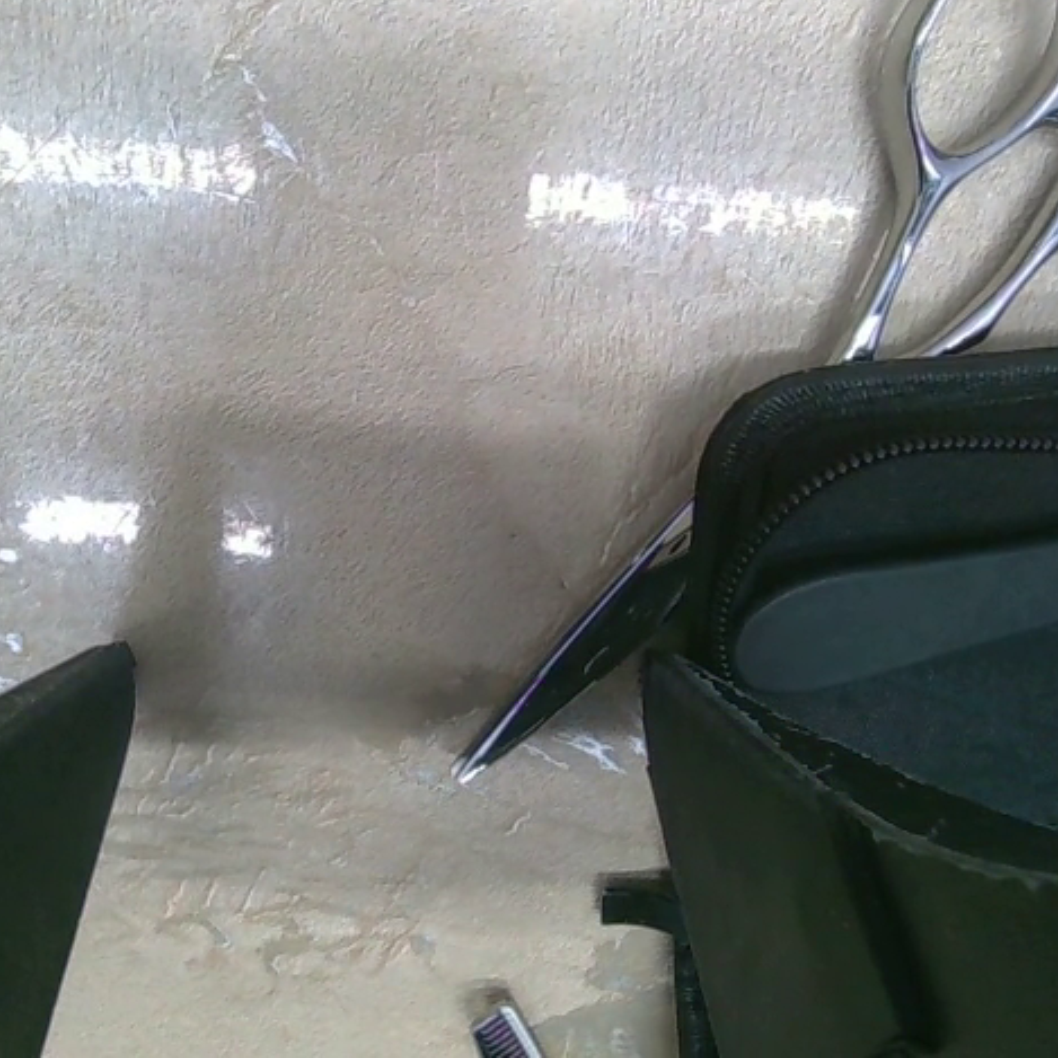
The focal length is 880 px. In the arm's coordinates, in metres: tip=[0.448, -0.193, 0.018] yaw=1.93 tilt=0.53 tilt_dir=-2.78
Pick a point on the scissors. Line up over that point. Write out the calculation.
Scissors: at (637, 601)
Spot straight below the gripper: (386, 660)
Offset right in the image ~ 0.042 m
Offset up in the image ~ 0.012 m
Image right, in the arm's axes = (cos(yaw), sin(yaw)) = (cos(1.93), sin(1.93)) = (-0.352, 0.936)
Image up, in the arm's axes = (-sin(yaw), cos(yaw)) = (-0.936, -0.352)
Move = offset right * image right + offset up * image up = 0.042 * (-0.352, 0.936) + 0.012 * (-0.936, -0.352) = (-0.026, 0.035) m
Target = tip + move = (0.448, -0.193) + (-0.026, 0.035) = (0.422, -0.158) m
Length of the move = sqrt((-0.026)**2 + 0.035**2) = 0.044 m
Lined up before the move (within 0.02 m)? 0.044 >= 0.02, so no
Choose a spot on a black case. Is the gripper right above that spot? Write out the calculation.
Black case: at (894, 718)
Spot straight below the gripper: (386, 660)
Offset right in the image ~ 0.081 m
Offset up in the image ~ -0.003 m
Image right, in the arm's axes = (cos(yaw), sin(yaw)) = (cos(1.93), sin(1.93)) = (-0.352, 0.936)
Image up, in the arm's axes = (-sin(yaw), cos(yaw)) = (-0.936, -0.352)
Move = offset right * image right + offset up * image up = 0.081 * (-0.352, 0.936) + (-0.003) * (-0.936, -0.352) = (-0.026, 0.077) m
Target = tip + move = (0.448, -0.193) + (-0.026, 0.077) = (0.422, -0.116) m
Length of the move = sqrt((-0.026)**2 + 0.077**2) = 0.081 m
Lined up (within 0.02 m)? 0.081 >= 0.02, so no
